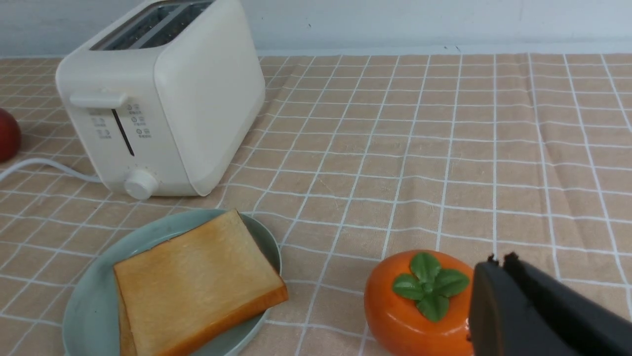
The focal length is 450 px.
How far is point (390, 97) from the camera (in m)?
0.623
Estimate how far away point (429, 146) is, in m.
0.522
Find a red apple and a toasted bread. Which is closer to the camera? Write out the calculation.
Red apple: at (10, 127), depth ≈ 61.1 cm
Toasted bread: at (200, 283), depth ≈ 36.1 cm
Depths: 36.1 < 61.1
Closer to the camera: toasted bread
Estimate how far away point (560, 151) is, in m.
0.485
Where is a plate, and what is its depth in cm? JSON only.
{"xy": [91, 315], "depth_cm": 38.4}
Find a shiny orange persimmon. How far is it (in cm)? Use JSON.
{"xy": [413, 336], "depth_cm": 29.0}
